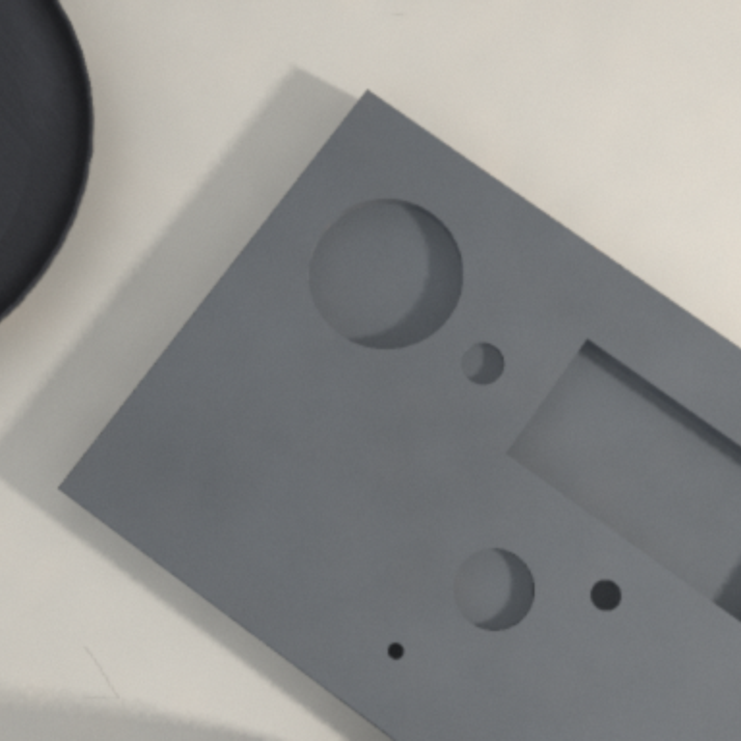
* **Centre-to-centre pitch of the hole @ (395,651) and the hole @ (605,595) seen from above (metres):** 0.06
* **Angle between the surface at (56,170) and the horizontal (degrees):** 28
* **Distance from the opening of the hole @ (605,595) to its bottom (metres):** 0.01
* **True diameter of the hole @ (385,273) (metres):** 0.05
